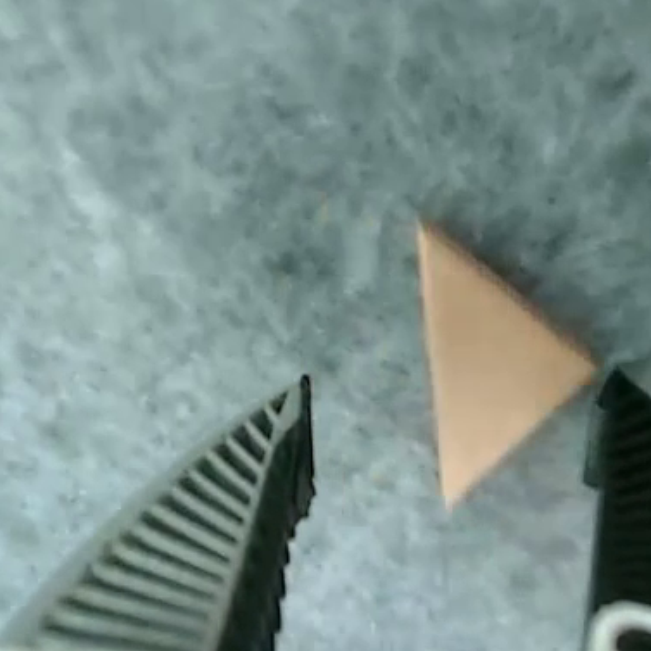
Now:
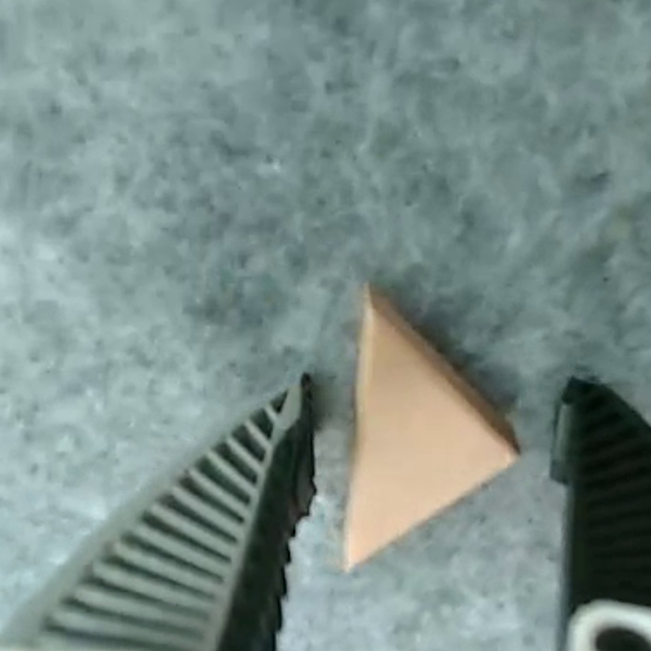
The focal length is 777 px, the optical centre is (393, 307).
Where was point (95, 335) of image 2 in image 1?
[195, 302]
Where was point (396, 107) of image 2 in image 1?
[418, 44]
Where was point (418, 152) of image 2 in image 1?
[447, 84]
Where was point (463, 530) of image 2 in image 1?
[561, 467]
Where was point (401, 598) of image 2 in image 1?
[511, 547]
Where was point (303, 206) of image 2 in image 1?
[352, 152]
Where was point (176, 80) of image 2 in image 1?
[230, 58]
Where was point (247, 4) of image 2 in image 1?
out of view
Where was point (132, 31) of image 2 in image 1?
[190, 23]
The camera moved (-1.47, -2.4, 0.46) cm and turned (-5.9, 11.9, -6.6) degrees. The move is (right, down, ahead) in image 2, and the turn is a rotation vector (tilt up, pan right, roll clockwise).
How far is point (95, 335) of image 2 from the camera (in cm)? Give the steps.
In image 1: (195, 302)
Lens distortion: small
Corrected for the turn = (195, 302) rotated by (5.9, -11.9, 6.6) degrees = (16, 183)
Disparity in y = 183 − 335 = -152 px
Pixels from centre = 183 − 307 = -124 px
Depth = (focal length × move down − pixels from centre × move ahead) / disparity = (777 × (-2.4) − (-124) × 0.46) / (-152) = (-1864.8 − (-57.04)) / (-152) = -1807.76 / (-152) = 11.9 cm
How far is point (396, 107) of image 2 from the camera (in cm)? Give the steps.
In image 1: (418, 44)
Lens distortion: small
Corrected for the turn = (418, 44) rotated by (5.9, -11.9, 6.6) degrees = (290, -57)
Disparity in y = -57 − 107 = -164 px
Pixels from centre = -57 − 307 = -364 px
Depth = (focal length × move down − pixels from centre × move ahead) / disparity = (777 × (-2.4) − (-364) × 0.46) / (-164) = (-1864.8 − (-167.44)) / (-164) = -1697.36 / (-164) = 10.3 cm
